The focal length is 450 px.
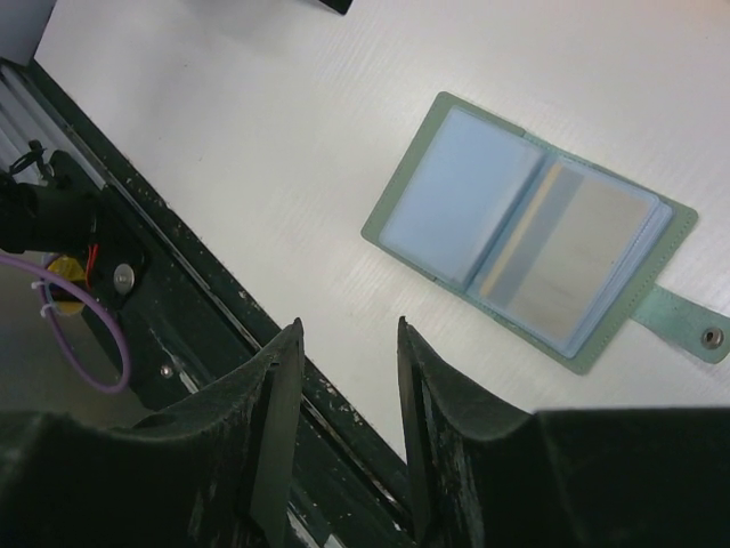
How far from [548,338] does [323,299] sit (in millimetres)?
156

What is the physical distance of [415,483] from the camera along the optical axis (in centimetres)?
9.6

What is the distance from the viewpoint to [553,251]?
249mm

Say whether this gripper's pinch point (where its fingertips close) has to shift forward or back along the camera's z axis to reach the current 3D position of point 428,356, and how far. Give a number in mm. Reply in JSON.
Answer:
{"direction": "back", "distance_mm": 37}

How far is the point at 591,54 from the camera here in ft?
0.828

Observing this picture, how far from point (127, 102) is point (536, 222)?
41.2 cm

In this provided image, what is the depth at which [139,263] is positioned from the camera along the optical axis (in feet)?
1.362

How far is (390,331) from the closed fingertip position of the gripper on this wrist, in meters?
0.157

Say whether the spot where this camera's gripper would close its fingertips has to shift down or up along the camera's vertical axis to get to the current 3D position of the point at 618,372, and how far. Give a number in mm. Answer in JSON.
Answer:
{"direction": "down", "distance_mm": 32}

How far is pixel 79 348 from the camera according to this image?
1.513 feet

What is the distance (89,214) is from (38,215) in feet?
0.156

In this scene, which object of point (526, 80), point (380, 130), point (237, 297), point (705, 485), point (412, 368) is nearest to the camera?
point (705, 485)

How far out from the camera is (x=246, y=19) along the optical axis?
37.3 cm

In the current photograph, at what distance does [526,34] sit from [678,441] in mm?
294

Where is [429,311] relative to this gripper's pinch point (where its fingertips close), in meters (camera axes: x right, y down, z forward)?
(0.046, 0.003, 0.142)

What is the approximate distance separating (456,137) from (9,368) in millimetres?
573

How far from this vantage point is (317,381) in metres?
0.331

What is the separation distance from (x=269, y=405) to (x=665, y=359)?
22.3 centimetres

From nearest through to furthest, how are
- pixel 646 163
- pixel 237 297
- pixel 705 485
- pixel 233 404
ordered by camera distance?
pixel 705 485, pixel 233 404, pixel 646 163, pixel 237 297

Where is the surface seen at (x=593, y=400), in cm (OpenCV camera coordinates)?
(12.5, 6.8, 24.5)

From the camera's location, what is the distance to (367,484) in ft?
1.020

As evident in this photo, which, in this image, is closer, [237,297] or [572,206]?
[572,206]

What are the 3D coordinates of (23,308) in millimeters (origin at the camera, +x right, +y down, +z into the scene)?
(-400, 37, 513)

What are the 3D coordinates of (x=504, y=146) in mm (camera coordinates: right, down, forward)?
(80, -76, 260)

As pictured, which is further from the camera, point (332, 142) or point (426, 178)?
point (332, 142)

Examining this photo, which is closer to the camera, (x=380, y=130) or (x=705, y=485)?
(x=705, y=485)

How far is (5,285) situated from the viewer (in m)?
0.533
